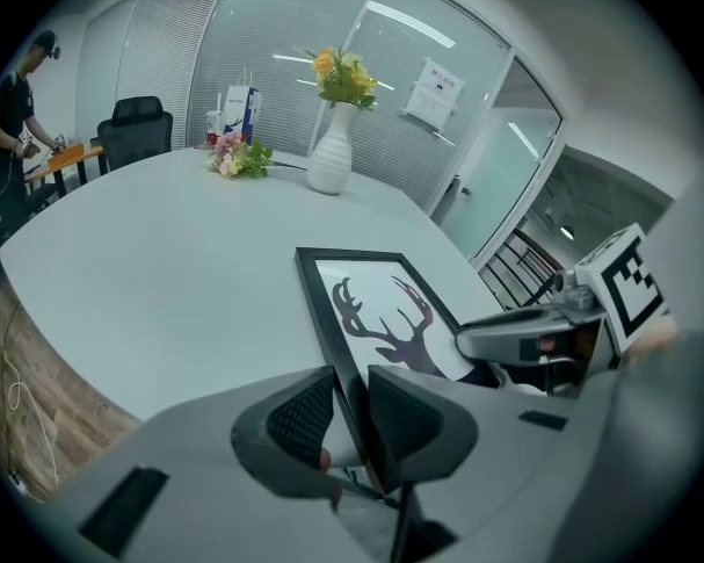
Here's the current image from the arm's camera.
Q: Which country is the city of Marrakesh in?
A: Marrakesh is in Morocco.
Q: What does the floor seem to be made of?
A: Wood or wood-look planks
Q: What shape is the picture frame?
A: Rectangular
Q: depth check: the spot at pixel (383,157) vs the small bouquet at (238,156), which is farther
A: As for the spot at pixel (383,157) and the small bouquet at (238,156), the farther away is the spot at pixel (383,157).
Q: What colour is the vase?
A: The vase is white.
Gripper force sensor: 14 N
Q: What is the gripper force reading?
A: The gripper force reading is 14 N.
